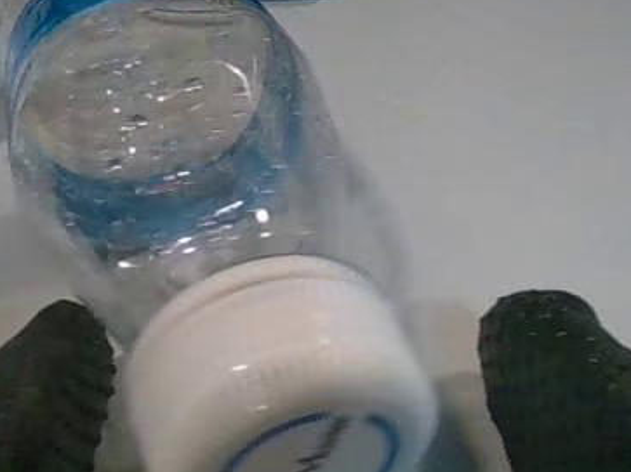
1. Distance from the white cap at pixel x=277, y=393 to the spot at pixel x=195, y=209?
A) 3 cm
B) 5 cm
A
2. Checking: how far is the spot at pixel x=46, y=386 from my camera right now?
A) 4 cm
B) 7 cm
B
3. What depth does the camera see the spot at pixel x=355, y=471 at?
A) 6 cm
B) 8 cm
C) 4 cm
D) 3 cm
B
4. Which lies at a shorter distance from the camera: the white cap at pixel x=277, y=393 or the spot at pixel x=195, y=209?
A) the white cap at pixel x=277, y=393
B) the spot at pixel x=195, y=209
A
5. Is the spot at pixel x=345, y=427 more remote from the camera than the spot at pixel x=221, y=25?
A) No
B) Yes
A
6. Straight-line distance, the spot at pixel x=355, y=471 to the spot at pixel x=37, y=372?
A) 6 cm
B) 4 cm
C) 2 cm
B
